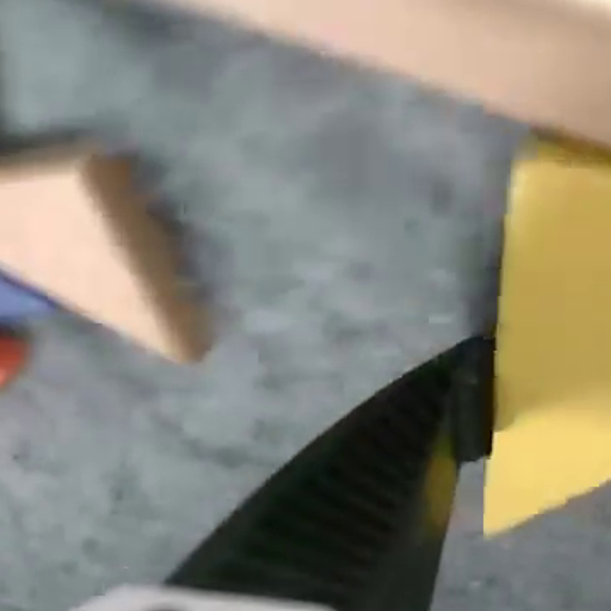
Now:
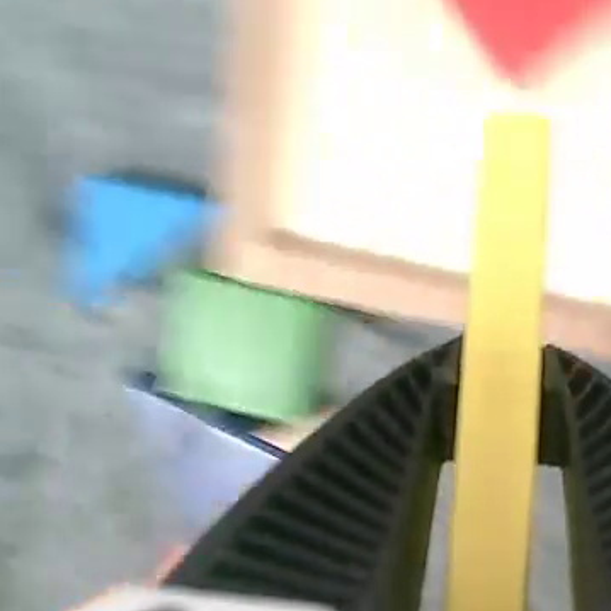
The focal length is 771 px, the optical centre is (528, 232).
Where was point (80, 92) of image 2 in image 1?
out of view
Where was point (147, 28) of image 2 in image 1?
out of view
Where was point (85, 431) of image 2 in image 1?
out of view
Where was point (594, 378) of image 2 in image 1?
on the gripper
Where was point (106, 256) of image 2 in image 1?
out of view
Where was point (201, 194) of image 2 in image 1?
out of view
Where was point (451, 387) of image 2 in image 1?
on the gripper
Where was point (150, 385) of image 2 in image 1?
out of view
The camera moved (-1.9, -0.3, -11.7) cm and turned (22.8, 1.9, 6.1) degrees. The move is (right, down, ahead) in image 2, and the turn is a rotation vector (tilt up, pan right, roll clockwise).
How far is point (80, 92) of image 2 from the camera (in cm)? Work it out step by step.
Same point in image 1: out of view, so can't triangulate
Estimated depth ≈ 19.7 cm
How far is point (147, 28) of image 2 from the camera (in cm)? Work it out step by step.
Same point in image 1: out of view, so can't triangulate
Estimated depth ≈ 19.2 cm
